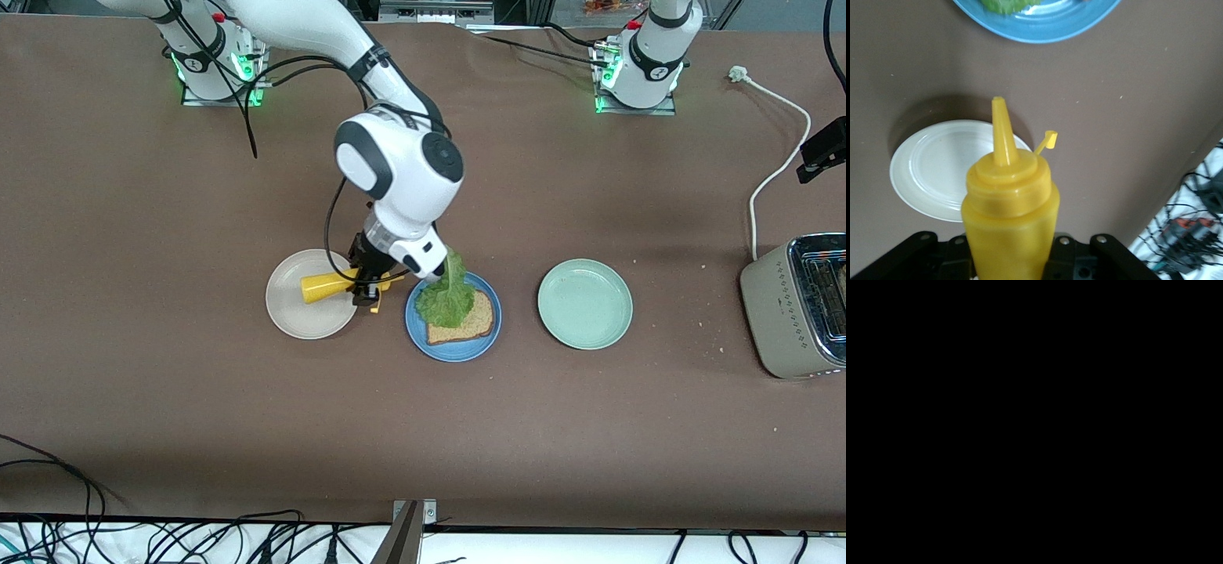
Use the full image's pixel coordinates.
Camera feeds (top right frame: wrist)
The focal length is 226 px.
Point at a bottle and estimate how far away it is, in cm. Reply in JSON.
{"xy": [1008, 199], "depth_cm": 8.8}
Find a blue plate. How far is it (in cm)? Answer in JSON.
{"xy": [1042, 26], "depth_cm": 23.1}
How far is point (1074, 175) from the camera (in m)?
0.40
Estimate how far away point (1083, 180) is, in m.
0.41
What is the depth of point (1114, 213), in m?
0.49
